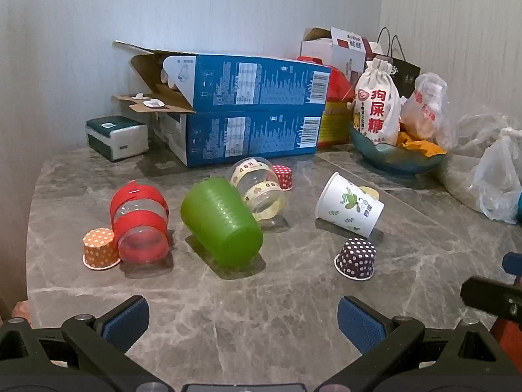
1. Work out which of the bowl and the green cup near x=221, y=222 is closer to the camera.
The green cup.
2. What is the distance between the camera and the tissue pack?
52.2 cm.
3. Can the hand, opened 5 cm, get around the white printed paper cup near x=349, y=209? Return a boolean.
False
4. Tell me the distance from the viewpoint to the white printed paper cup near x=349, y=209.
36.6 cm.
